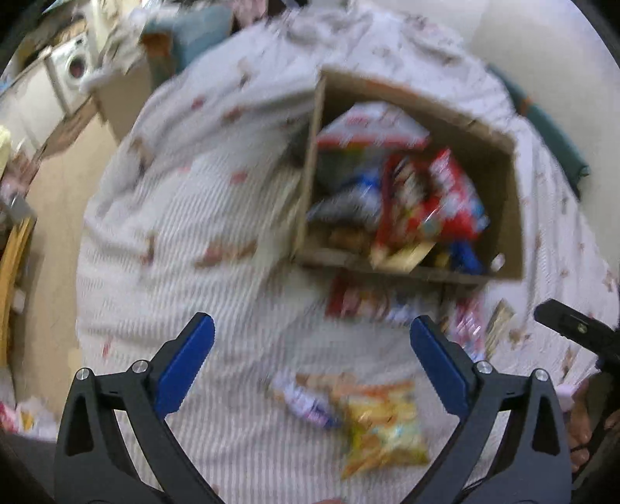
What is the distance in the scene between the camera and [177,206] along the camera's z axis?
264 mm

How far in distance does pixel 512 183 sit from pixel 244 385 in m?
0.401

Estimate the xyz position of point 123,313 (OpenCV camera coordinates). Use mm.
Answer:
(-202, 70, 190)

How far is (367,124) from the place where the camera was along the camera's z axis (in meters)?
0.191

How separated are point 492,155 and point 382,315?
269 millimetres

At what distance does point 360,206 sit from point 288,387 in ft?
0.611

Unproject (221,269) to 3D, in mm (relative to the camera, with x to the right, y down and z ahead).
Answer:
(-95, 22, 239)

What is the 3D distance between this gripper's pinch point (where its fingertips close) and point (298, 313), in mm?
101

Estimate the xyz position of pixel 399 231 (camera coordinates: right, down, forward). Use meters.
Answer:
(0.087, -0.017, 0.223)

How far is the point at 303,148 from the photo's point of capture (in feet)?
0.988

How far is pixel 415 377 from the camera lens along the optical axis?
0.213 metres

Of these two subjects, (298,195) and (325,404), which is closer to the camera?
(325,404)

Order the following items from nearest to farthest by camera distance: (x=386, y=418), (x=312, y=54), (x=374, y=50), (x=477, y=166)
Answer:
1. (x=386, y=418)
2. (x=477, y=166)
3. (x=312, y=54)
4. (x=374, y=50)

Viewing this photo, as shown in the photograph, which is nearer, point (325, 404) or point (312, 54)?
point (325, 404)

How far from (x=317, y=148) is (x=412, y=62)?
34.74 inches

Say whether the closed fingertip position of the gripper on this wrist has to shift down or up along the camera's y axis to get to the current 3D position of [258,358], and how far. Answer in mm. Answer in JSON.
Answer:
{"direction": "down", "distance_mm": 66}

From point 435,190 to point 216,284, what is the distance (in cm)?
23.7

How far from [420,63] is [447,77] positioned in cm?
13.9

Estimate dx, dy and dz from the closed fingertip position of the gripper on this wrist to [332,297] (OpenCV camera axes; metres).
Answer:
(0.022, 0.016, 0.110)

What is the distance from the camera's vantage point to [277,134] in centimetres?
34.3

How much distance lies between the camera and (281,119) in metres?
0.357

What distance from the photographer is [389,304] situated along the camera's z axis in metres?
0.236

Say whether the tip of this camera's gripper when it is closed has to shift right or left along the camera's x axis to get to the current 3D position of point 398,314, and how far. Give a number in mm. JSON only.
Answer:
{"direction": "right", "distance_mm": 92}

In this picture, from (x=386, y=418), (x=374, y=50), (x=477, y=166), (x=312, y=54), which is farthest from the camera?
(x=374, y=50)

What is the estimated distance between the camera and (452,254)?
0.247 metres

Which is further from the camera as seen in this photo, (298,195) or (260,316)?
(298,195)

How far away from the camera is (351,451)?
0.540 feet
